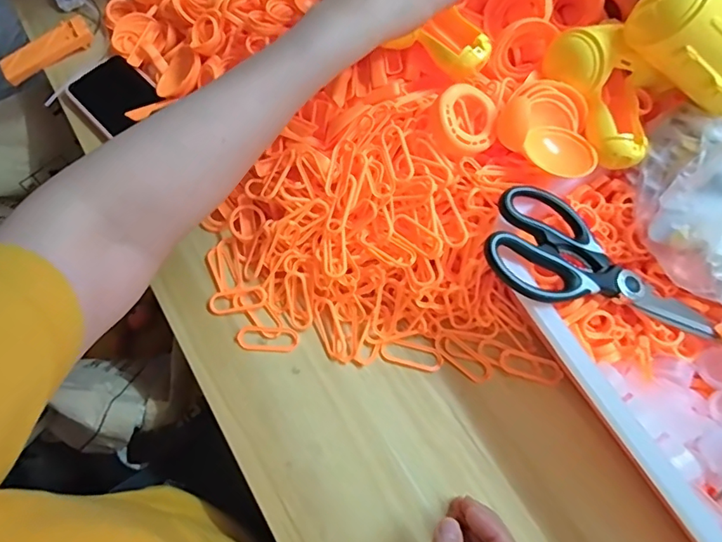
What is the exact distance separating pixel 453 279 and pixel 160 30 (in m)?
0.42

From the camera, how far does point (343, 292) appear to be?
0.45 m

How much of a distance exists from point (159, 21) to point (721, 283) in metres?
0.59

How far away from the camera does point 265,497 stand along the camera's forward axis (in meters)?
0.41

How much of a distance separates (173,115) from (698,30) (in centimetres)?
35.9

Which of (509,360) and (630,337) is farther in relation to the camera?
(509,360)

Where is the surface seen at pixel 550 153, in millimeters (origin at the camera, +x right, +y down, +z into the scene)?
(144, -93, 404)

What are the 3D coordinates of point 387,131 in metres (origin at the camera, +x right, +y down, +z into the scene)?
(0.021, -0.122, 0.434)

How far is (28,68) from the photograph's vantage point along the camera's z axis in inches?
20.68

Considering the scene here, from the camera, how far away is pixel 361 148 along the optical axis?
434 mm

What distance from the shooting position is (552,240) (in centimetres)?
39.7

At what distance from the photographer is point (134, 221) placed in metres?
0.28

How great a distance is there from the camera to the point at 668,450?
37.8cm

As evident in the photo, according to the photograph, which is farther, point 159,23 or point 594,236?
point 159,23

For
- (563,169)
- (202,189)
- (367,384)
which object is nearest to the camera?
(202,189)

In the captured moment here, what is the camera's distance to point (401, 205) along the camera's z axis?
0.43 meters

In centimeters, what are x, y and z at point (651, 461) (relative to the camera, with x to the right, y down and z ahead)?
(19.4, 12.7, 38.0)

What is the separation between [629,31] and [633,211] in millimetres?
137

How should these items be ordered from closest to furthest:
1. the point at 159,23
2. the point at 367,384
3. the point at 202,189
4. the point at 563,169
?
the point at 202,189 → the point at 563,169 → the point at 367,384 → the point at 159,23

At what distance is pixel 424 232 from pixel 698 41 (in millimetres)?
227

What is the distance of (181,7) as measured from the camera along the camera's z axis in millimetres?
511

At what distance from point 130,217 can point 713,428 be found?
1.394ft

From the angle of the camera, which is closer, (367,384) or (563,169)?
(563,169)
